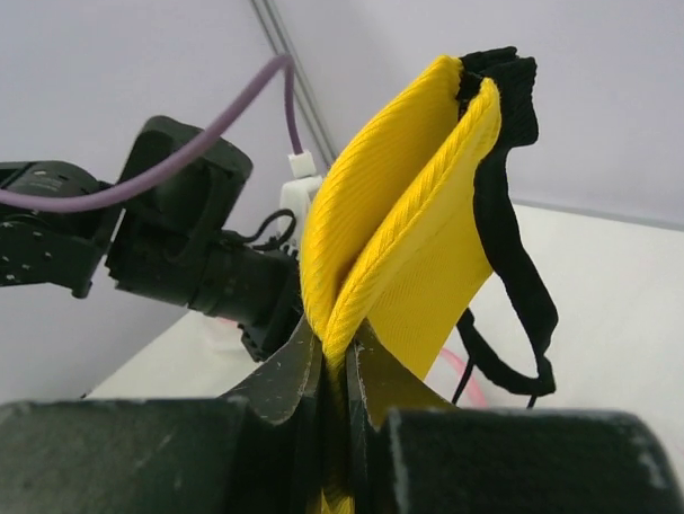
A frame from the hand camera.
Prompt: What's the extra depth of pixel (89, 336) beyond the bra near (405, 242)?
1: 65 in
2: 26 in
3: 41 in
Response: 2

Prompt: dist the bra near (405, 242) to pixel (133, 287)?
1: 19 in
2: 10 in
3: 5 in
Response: 2

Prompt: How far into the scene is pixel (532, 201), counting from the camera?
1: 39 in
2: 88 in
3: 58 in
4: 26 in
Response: 4

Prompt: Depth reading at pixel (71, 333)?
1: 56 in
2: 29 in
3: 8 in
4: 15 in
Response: 2

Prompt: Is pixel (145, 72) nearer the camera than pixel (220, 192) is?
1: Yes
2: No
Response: 2

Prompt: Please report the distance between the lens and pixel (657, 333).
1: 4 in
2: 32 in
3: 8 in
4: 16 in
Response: 4

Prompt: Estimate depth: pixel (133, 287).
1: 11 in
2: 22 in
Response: 1

